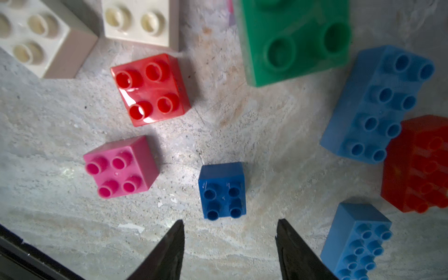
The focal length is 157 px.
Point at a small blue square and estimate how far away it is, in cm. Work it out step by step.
Position in the image: (221, 190)
Opposite edges: (199, 193), (245, 189)
Span in pixels = sqrt((245 - 199)**2 + (193 - 189)**2) = 46 px
Real span ~ 3.0 cm
Depth = focal length * real span / span in pixels = 157 * 3.0 / 46 = 10.2 cm
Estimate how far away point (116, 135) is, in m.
0.112
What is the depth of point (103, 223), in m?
0.136
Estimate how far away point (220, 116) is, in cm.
11.3
